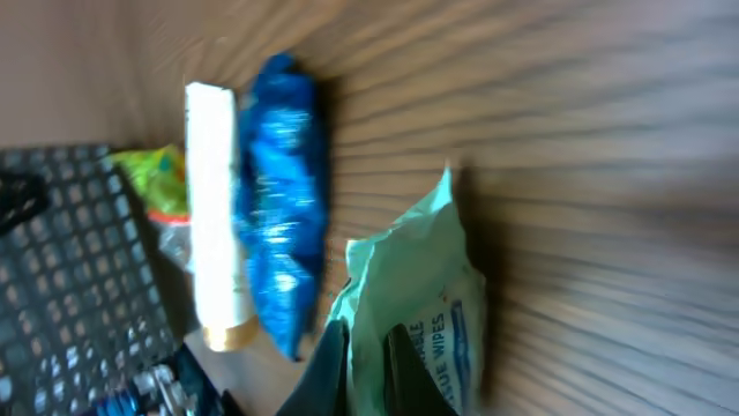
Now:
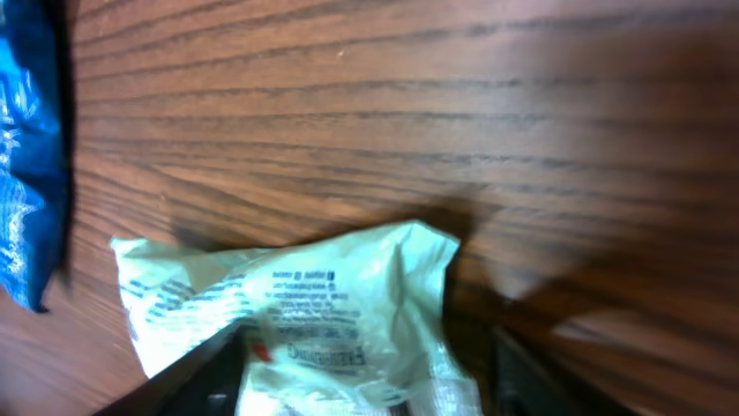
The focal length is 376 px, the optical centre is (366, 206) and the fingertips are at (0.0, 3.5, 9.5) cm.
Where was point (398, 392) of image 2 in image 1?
out of view
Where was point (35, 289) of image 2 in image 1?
[293, 342]
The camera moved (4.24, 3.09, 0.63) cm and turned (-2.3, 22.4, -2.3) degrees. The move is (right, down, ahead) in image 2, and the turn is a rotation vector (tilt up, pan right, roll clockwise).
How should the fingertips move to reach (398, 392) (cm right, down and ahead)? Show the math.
Match in image 1: out of view, so can't triangulate
Depth by eye ≈ 9.5 cm
Right of the camera = (x - centre x) × depth / focal length = (398 - 366) × 9.5 / 376 = 0.8 cm
Down from the camera = (y - centre y) × depth / focal length = (392 - 206) × 9.5 / 376 = 4.7 cm
Offset = (right, down, depth) - fingertips = (0.8, 4.7, 9.5) - (0.0, 3.5, 9.5) = (0.8, 1.2, 0.0) cm
Between the fingers? maybe
